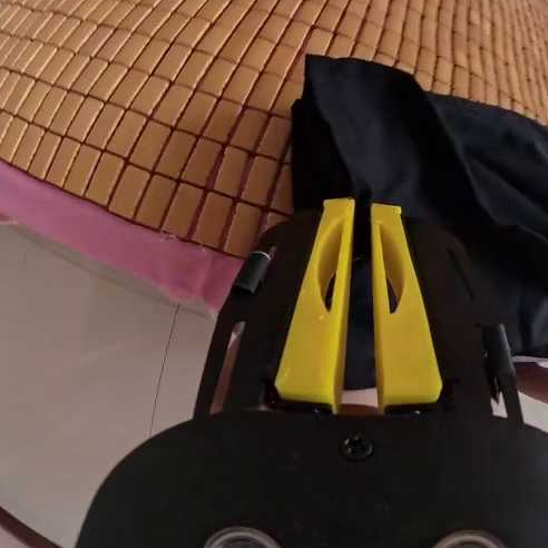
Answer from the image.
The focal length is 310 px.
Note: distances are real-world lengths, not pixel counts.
The segment joining pixel (495, 21) and pixel (266, 172) has a length of 44.8 cm.
Seen from the camera, pixel (266, 172) lies at a depth of 23.9 cm.
The direct distance between pixel (263, 213) and pixel (205, 80) works out to 13.0 cm.
In the comparison between pixel (205, 80) and pixel (460, 6), the closer to the camera is pixel (205, 80).
Along the camera's viewing axis, pixel (149, 238) is 23.6 cm out.
The straight-line distance between pixel (185, 361) and pixel (460, 6) is 86.3 cm.
Looking through the camera, pixel (495, 21) is about 28.4 cm away.
